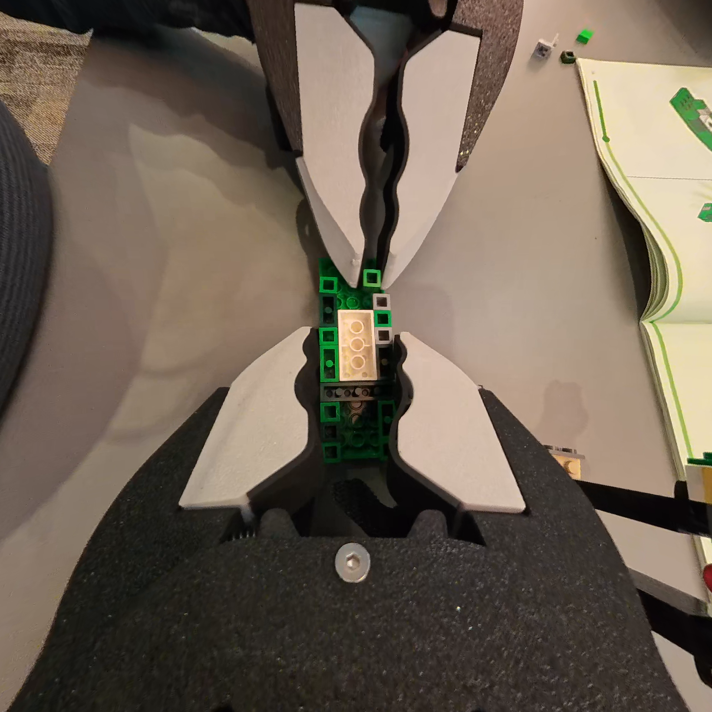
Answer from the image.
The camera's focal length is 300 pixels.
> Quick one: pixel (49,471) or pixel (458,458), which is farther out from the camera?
pixel (49,471)
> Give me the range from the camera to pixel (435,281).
6.3 in
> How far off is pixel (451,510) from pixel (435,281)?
4.9 in
